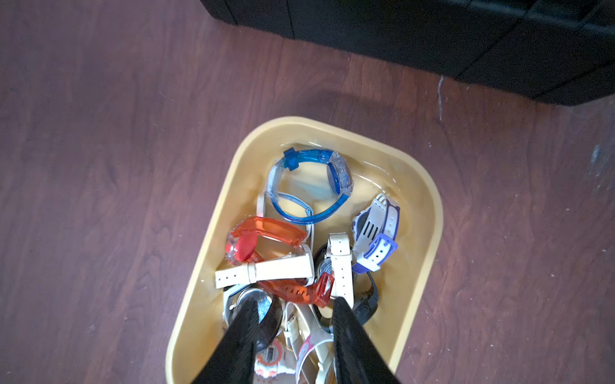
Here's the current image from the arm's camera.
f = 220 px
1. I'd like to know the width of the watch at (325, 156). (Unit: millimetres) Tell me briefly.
Just about 77 millimeters.
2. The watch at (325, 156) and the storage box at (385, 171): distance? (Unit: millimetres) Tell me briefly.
56 millimeters or so.
